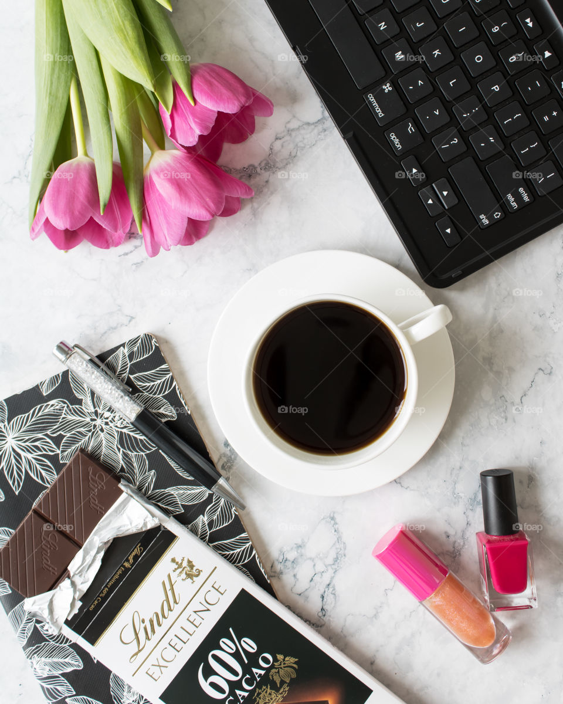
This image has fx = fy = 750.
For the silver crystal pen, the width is 0.012 metres.
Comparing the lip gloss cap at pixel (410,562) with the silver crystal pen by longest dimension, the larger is the silver crystal pen.
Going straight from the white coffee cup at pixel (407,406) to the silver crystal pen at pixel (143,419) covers 0.150 metres.
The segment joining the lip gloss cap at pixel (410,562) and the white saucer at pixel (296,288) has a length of 0.164 metres.
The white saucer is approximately 0.132 metres in width.
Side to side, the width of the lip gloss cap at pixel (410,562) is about 0.025 metres.
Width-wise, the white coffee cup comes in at 0.084 metres.
